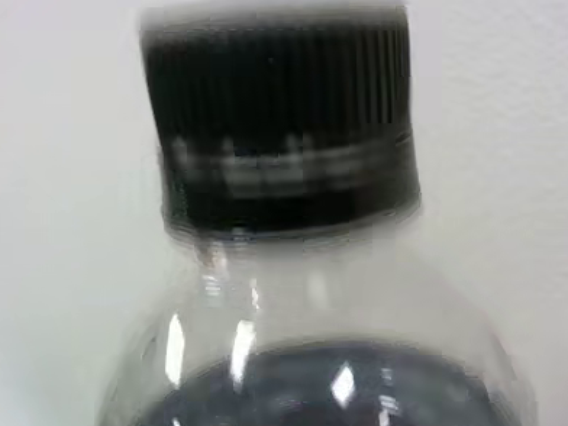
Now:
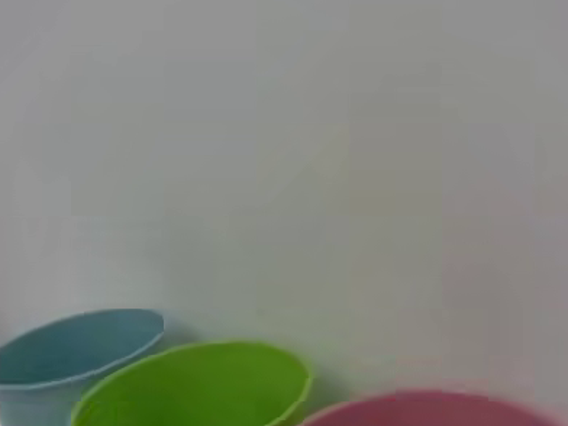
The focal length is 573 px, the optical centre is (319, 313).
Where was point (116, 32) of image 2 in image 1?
out of view
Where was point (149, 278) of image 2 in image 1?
[25, 412]
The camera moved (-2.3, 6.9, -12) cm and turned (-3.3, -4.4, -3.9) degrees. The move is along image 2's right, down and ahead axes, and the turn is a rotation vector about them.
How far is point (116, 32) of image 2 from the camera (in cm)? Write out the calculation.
In image 1: out of view, so can't triangulate
Depth by eye: about 46.0 cm
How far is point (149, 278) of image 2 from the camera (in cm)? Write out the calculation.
In image 1: (25, 412)
Lens distortion: small
With the camera's turn undone = (25, 412) rotated by (3.3, 4.4, 3.9) degrees = (76, 358)
Parallax in y = 358 - 278 = 80 px
Pixels from centre = 358 - 313 = 45 px
Depth = (focal length * move down - pixels from centre * move ahead) / parallax = (573 * 6.9 - 45 * (-12)) / 80 = (3953.7 - (-540)) / 80 = 4493.7 / 80 = 56.2 cm
